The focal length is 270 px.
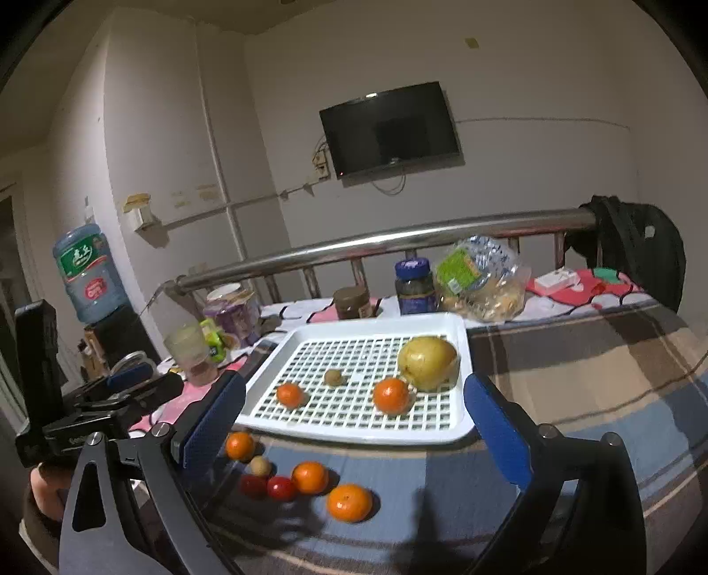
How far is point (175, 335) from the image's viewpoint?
45.0cm

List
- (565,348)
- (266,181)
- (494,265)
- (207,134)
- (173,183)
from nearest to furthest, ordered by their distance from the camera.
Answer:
(565,348), (494,265), (173,183), (207,134), (266,181)

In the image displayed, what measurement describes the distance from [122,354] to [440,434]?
1.202m

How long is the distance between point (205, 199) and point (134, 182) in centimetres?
43.7

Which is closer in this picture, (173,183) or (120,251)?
(120,251)

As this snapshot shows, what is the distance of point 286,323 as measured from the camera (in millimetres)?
648

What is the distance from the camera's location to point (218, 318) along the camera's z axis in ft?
1.758

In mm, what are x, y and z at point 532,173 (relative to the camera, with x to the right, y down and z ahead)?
(1095, -740, 1255)

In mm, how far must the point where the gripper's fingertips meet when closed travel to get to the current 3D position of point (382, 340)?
336

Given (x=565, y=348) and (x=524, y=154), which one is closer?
(x=565, y=348)

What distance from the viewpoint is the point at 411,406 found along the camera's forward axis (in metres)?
0.306

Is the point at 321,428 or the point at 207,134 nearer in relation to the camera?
the point at 321,428

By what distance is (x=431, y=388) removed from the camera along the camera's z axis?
0.306 metres

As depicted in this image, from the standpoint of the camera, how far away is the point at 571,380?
253 mm

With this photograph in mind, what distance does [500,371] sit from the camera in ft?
1.064

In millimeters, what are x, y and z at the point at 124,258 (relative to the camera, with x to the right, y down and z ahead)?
(-907, -145, 796)

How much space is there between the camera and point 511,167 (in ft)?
4.233

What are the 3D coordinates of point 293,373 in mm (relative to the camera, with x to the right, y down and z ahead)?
(-96, 128, 427)

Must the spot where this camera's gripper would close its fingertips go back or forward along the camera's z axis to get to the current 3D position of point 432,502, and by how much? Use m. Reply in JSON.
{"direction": "forward", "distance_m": 0.061}

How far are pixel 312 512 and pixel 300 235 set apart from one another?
183.5 cm

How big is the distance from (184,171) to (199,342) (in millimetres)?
1043

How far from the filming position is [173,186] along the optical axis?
0.986m

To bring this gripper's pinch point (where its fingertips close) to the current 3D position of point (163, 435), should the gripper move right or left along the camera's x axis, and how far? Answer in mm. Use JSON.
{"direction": "left", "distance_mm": 62}

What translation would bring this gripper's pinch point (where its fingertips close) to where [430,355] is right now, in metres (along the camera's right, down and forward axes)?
(0.087, 0.031, 0.163)

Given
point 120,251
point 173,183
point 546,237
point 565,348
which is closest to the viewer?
point 565,348

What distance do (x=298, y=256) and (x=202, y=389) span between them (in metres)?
0.430

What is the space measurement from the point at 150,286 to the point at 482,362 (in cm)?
114.6
